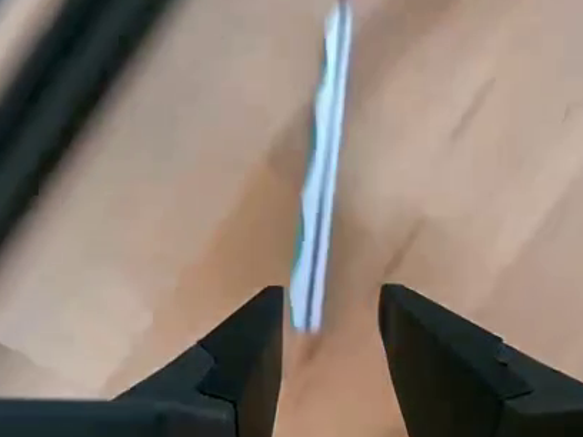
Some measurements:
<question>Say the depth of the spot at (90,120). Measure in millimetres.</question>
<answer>Around 146 mm.</answer>
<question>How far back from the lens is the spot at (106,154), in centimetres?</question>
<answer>Around 14.7 cm.</answer>
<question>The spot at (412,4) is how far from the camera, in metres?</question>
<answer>Around 0.146 m.</answer>
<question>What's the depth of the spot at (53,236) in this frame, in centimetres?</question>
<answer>Around 14.9 cm.</answer>
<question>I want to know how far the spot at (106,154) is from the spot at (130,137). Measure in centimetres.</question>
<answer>Around 1.0 cm.</answer>
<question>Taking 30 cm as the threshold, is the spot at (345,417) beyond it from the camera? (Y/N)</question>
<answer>N.</answer>
